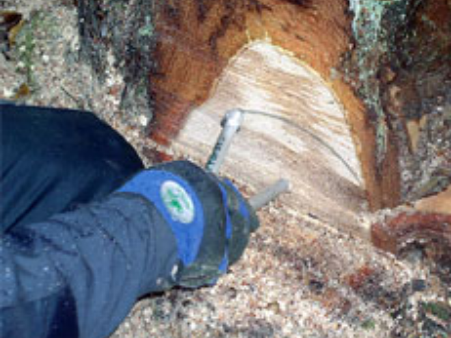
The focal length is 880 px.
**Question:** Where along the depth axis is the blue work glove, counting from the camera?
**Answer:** Estimated at 82.4 centimeters.

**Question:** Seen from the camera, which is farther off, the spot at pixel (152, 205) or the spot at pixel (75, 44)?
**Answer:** The spot at pixel (75, 44), it's more distant.

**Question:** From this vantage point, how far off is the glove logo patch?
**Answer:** 81.4 centimeters.

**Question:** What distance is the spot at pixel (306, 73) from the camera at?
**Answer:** 85.0 centimeters, roughly.

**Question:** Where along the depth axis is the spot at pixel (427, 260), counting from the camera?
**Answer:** Its depth is about 91.6 centimeters.

